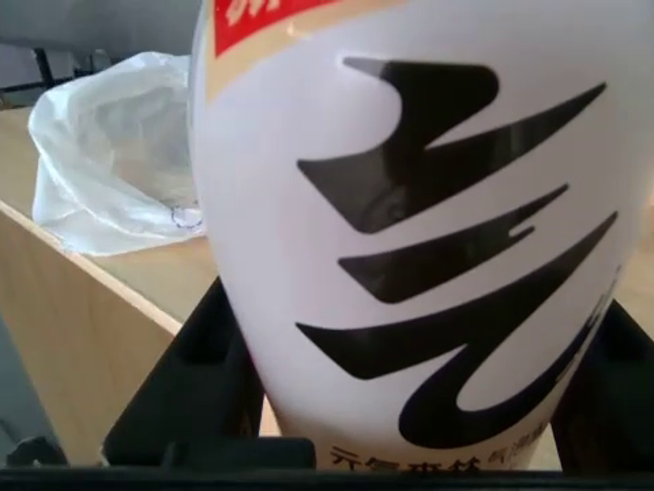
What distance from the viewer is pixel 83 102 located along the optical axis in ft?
1.67

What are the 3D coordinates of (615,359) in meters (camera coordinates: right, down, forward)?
(0.053, 0.021, 0.076)

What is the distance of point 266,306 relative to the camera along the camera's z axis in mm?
68

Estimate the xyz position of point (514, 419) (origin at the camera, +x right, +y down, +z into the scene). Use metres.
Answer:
(0.031, 0.029, 0.072)

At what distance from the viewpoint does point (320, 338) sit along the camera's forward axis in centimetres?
6.6

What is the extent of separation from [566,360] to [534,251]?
0.082ft

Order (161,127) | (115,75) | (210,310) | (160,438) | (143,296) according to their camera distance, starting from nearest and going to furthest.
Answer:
1. (160,438)
2. (210,310)
3. (143,296)
4. (115,75)
5. (161,127)

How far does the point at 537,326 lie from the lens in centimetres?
6.2

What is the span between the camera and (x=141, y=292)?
39.1 centimetres

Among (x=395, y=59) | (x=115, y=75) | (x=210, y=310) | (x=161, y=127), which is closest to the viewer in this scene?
(x=395, y=59)

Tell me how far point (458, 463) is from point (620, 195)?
0.168ft

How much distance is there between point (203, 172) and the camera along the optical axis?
0.214 feet

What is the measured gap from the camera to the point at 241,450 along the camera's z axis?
6.3 centimetres

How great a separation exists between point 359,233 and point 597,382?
5.1 centimetres

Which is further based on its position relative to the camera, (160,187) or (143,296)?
(160,187)

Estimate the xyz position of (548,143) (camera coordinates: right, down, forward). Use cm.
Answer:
(2.6, -1.2, 5.0)

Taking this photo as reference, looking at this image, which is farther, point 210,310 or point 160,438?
point 210,310

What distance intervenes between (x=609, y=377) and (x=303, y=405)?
0.173 feet

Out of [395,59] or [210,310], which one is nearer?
[395,59]

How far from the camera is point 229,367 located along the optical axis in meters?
0.08

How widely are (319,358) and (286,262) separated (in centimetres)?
1.7

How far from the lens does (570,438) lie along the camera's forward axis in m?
0.08

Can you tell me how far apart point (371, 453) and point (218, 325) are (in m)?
0.04
